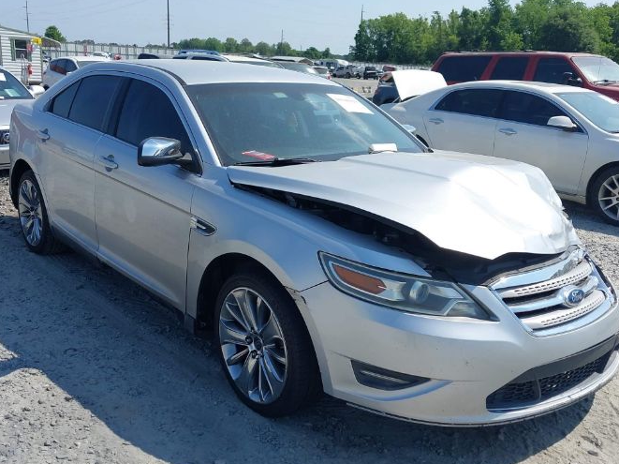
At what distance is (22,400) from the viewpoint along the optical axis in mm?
3495

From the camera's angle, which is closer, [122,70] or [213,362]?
[213,362]

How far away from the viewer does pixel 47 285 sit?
510 centimetres

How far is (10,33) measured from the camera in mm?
28663

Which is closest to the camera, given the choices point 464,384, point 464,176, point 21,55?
point 464,384

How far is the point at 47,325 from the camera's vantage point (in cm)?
440

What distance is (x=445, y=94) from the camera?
9.31 meters

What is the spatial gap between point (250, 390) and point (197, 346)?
0.89m

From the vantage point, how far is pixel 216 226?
3.46 m

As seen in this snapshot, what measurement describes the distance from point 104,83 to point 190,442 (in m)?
2.90

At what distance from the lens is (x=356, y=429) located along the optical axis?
335 cm

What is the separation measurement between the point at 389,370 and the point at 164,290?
5.55 feet

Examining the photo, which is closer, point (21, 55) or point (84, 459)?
point (84, 459)

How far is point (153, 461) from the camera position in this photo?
3041mm

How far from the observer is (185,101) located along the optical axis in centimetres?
400

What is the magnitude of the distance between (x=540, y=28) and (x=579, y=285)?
8088 cm

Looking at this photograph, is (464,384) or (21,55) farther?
(21,55)

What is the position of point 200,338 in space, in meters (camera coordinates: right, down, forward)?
(-0.72, 0.70, 4.29)

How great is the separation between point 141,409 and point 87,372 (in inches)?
21.7

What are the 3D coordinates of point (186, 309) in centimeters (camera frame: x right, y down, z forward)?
(-72, 45, 379)

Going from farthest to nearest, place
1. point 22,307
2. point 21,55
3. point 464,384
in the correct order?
point 21,55 > point 22,307 > point 464,384

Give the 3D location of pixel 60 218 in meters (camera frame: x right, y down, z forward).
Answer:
(-1.99, -0.11, 5.17)

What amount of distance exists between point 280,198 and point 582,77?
1032 centimetres
